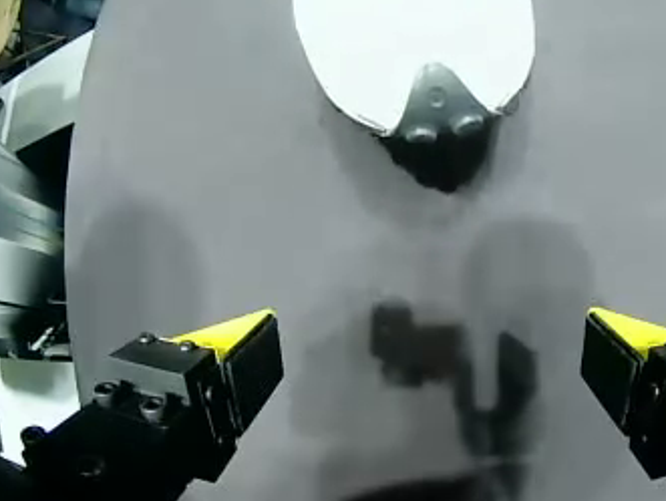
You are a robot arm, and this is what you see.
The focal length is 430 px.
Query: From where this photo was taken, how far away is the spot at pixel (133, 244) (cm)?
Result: It's 29.1 centimeters away.
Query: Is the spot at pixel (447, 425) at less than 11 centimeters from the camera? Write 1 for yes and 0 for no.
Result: 0
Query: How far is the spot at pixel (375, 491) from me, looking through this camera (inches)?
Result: The spot at pixel (375, 491) sits about 8.7 inches away.
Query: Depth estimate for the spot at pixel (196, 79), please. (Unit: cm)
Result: 30.0 centimeters.
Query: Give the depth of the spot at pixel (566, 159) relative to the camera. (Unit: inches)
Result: That's 8.5 inches.
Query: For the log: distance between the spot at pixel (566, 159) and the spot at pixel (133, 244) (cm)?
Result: Best guess: 29.6 centimeters.
